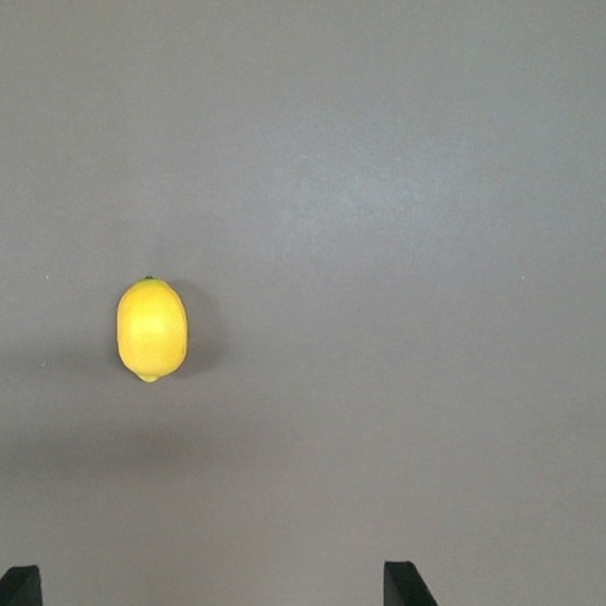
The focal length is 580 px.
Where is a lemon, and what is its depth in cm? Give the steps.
Pixel: (152, 318)
Edge pixels: (152, 278), (152, 381)
Span in pixels = 381 - 278 = 103 px
Physical span ≈ 9.0 cm
Distance from the camera = focal length × physical span / span in pixels = 580 × 9.0 / 103 = 50.7 cm
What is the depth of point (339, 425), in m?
0.562
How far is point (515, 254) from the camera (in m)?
0.533
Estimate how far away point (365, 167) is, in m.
0.520
